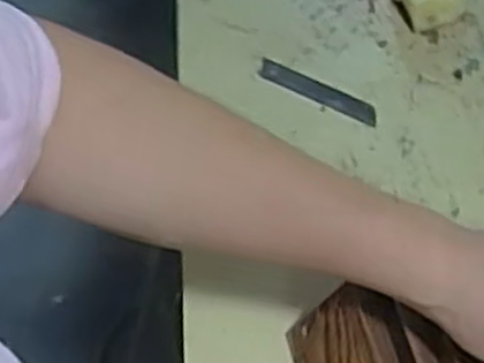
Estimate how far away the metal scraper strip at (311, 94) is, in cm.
60.6
